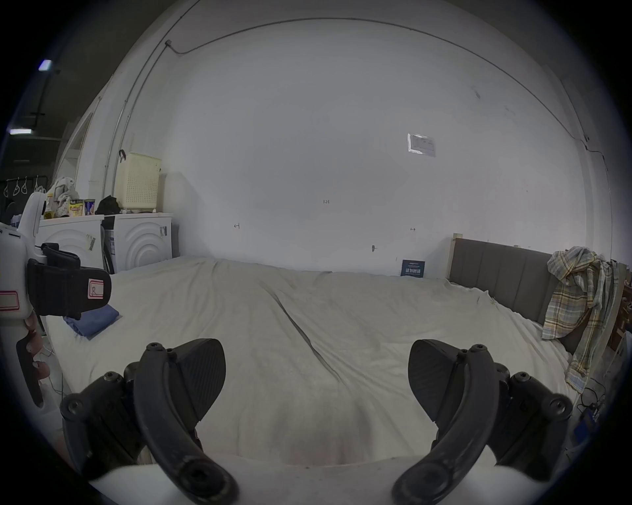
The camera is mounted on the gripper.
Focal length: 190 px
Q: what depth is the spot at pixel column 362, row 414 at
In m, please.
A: ~0.239 metres.
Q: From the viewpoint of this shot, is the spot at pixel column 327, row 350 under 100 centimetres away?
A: Yes.
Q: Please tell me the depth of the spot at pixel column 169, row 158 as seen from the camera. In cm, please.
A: ~127.9 centimetres.
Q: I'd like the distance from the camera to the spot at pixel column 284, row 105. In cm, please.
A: ~111.8 centimetres.
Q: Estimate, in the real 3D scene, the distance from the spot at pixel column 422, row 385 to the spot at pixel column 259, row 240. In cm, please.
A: ~130.7 centimetres.
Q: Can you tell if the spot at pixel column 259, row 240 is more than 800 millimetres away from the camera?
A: Yes.
